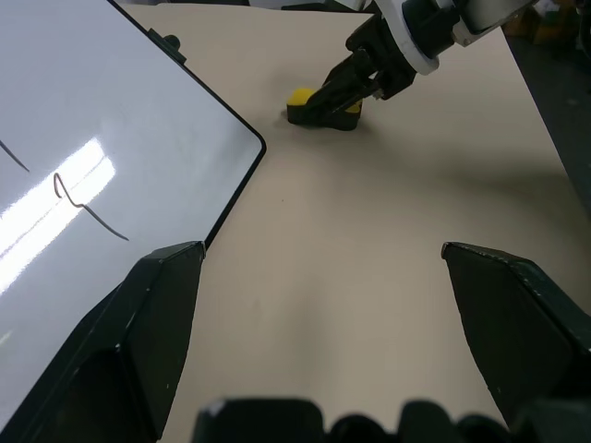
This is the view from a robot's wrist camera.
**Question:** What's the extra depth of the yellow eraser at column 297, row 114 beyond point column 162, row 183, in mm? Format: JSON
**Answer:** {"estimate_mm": 100}

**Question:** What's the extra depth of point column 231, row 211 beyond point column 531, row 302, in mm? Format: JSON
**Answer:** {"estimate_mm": 213}

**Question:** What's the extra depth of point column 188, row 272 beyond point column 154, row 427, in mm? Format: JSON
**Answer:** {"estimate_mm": 24}

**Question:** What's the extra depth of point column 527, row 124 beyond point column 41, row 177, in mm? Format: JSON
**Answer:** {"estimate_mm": 156}

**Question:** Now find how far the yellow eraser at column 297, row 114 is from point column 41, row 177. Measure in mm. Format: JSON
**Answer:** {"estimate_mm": 221}

